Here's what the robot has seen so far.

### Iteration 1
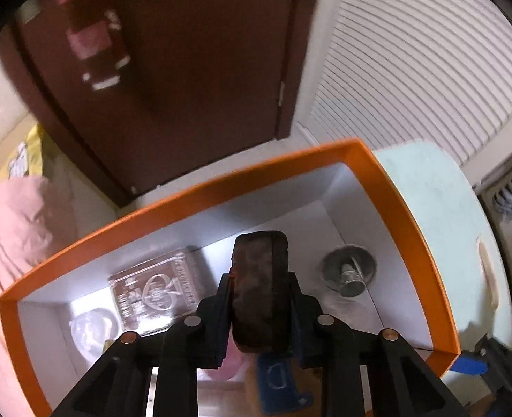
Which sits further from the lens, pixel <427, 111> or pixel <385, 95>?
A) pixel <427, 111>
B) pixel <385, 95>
B
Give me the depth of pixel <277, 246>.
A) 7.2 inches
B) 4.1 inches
B
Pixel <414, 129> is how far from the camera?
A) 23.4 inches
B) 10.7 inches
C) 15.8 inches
C
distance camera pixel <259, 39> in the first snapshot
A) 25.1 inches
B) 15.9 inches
B
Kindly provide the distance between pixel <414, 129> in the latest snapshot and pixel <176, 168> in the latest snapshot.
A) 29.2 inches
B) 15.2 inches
A

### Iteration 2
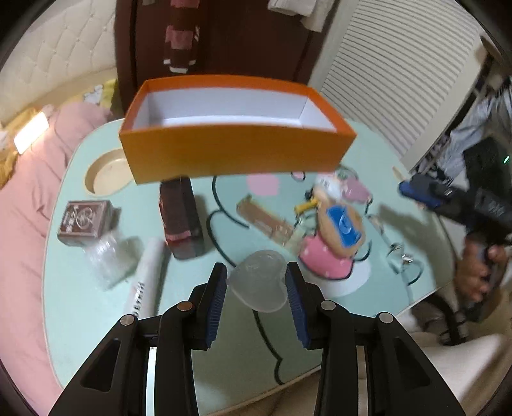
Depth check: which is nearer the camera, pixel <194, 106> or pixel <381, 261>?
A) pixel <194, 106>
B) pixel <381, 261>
B
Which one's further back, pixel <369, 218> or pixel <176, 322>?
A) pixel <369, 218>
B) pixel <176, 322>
A
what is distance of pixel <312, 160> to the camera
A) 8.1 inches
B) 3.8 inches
A
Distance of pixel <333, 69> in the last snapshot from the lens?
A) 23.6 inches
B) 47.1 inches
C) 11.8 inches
A

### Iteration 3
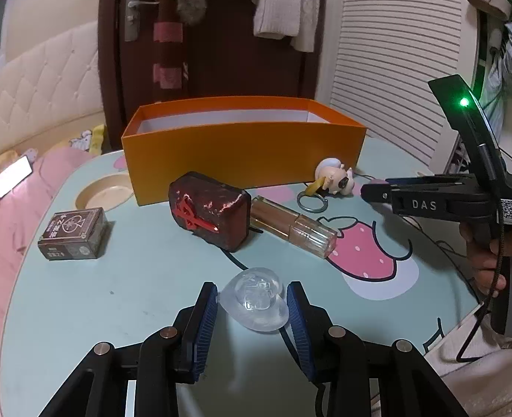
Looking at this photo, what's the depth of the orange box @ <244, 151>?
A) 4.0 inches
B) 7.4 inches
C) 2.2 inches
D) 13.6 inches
B

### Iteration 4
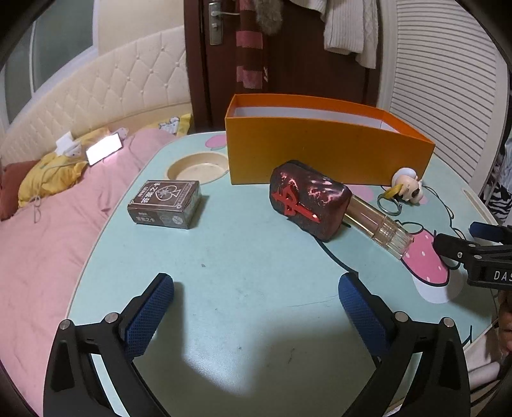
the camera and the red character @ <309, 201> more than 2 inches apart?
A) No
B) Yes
B
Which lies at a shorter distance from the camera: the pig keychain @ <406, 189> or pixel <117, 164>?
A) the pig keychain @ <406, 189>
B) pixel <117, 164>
A
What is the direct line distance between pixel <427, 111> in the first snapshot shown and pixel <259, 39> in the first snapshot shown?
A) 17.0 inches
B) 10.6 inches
A

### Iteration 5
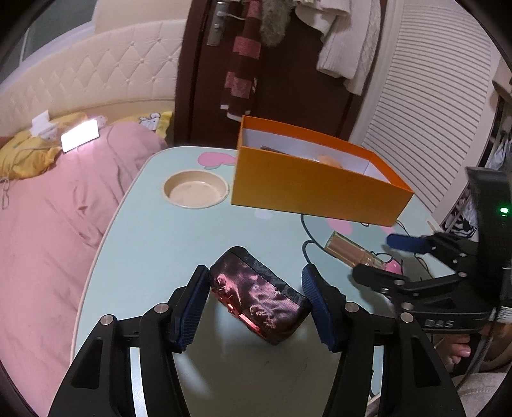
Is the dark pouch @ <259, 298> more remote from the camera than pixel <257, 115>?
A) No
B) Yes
A
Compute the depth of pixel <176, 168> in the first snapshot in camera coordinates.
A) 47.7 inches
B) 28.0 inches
B
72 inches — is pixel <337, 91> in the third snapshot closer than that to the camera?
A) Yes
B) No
A
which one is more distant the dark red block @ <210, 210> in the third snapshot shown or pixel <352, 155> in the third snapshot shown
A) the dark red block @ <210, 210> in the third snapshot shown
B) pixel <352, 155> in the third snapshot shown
B
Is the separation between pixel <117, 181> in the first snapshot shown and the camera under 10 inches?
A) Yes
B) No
B
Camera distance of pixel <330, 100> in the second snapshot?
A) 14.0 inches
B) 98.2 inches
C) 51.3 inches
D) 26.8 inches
D
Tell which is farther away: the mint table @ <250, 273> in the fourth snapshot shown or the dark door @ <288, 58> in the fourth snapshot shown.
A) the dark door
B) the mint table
A
